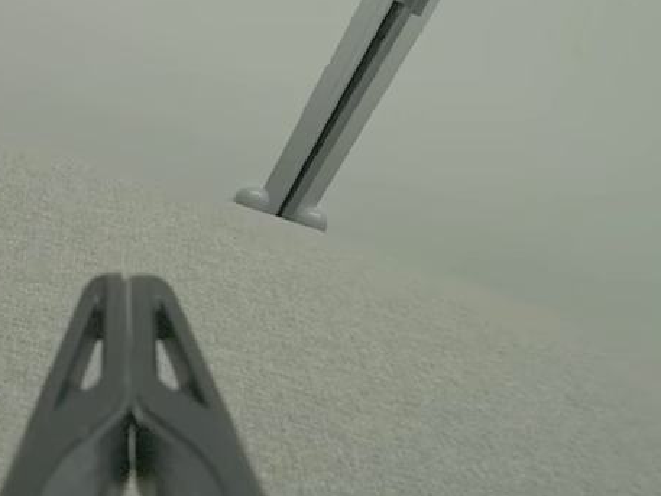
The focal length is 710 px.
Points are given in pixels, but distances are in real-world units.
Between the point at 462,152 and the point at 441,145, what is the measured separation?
0.025 metres

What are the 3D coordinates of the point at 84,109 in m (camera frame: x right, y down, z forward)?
(-0.255, -0.148, 0.716)

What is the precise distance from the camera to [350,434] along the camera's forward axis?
0.302 metres

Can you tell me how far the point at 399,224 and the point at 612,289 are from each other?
0.943 feet

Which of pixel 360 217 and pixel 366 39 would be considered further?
pixel 360 217

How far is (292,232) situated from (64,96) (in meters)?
0.381

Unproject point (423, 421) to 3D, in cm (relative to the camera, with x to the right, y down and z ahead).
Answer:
(3.9, 7.7, 33.6)

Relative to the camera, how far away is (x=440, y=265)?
0.912 meters

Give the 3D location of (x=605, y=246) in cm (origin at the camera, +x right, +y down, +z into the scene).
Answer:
(31.3, -0.2, 93.6)

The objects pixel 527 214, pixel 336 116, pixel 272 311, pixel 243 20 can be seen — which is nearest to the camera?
pixel 272 311

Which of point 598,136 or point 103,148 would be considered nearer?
point 103,148

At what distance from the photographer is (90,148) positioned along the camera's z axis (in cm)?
74.0

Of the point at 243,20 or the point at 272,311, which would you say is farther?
the point at 243,20

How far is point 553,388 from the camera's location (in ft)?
1.420

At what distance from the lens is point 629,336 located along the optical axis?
0.589 m

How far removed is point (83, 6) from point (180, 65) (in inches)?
4.49

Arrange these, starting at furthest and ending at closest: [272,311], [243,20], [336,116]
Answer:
[336,116] → [243,20] → [272,311]

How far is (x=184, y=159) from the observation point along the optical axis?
772mm

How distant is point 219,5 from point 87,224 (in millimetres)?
415

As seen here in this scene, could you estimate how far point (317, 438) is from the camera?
0.290 metres

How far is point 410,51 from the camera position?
2.497 ft

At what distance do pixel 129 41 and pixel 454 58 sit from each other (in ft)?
1.085

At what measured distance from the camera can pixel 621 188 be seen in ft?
2.929
